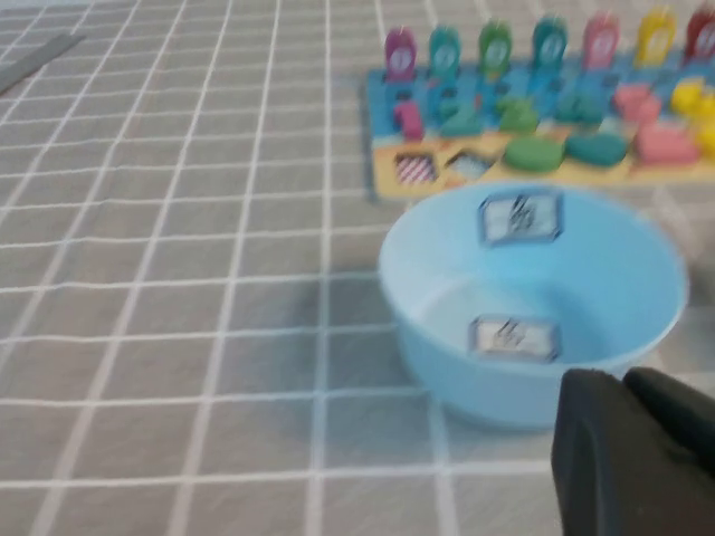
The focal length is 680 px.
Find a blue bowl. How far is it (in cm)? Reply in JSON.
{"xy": [517, 284], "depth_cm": 34.5}
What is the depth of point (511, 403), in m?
0.270
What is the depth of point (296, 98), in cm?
53.6
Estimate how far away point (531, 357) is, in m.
0.309
